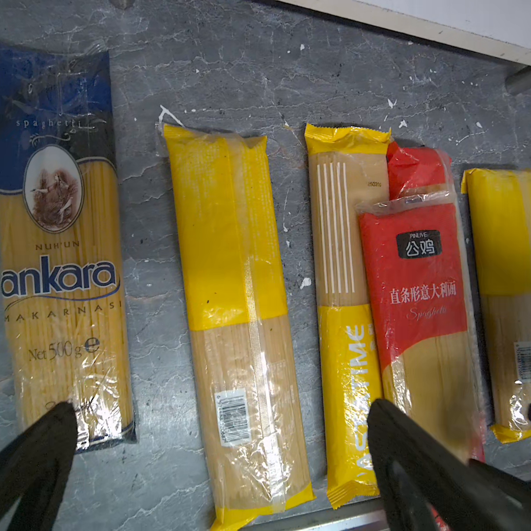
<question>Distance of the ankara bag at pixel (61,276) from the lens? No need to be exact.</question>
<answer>around 199 millimeters</answer>
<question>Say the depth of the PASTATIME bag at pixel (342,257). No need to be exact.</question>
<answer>around 261 millimeters</answer>
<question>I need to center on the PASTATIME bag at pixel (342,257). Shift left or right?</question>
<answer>right</answer>
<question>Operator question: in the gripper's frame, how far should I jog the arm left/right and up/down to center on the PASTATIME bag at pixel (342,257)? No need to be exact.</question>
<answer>108 millimeters to the right / 33 millimeters down</answer>
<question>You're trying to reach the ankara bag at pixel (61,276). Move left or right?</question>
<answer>left</answer>
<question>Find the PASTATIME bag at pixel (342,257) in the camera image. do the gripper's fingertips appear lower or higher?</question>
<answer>lower</answer>
